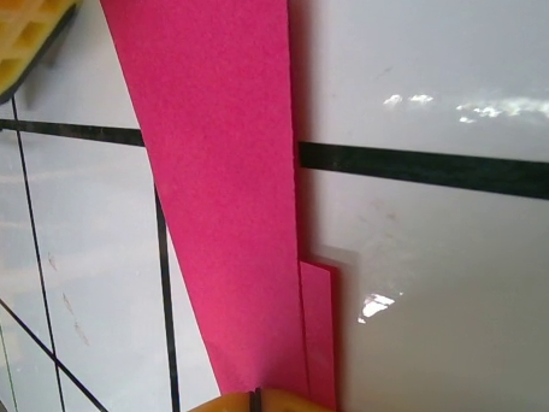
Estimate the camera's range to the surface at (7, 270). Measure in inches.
9.1
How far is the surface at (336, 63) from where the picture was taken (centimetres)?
6.9
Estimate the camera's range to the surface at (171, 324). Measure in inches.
4.6
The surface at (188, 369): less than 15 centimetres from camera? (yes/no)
Yes.
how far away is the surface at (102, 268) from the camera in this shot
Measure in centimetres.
14.2
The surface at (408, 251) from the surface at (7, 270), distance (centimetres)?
22.7
